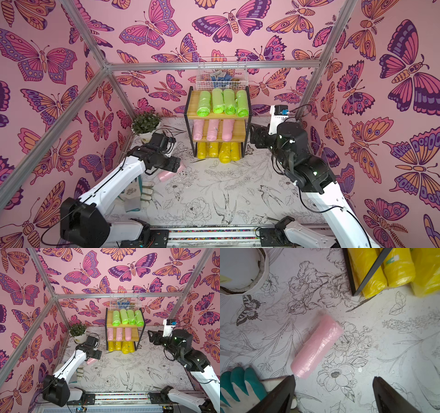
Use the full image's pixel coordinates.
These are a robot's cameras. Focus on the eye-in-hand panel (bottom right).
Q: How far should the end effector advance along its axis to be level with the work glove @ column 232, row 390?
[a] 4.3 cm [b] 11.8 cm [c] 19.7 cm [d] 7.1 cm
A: [d] 7.1 cm
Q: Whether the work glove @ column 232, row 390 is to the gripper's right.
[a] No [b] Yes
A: [a] No
